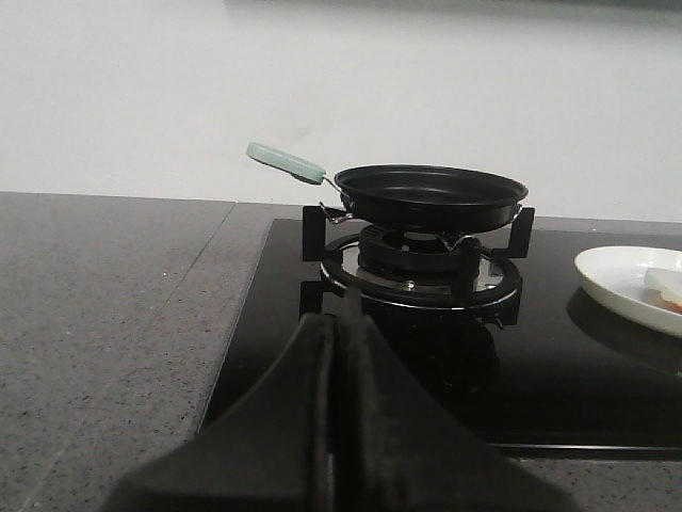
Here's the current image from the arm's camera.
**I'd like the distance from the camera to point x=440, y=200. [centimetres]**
The camera is 50.8 cm from point x=440, y=200.

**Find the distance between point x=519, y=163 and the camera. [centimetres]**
Close to 74.3 cm.

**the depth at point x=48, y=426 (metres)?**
It's roughly 0.262 m from the lens.

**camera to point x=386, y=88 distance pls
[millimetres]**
About 705 mm.

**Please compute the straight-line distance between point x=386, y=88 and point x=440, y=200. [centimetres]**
The distance is about 25.9 cm.

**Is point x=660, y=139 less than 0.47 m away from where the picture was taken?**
no

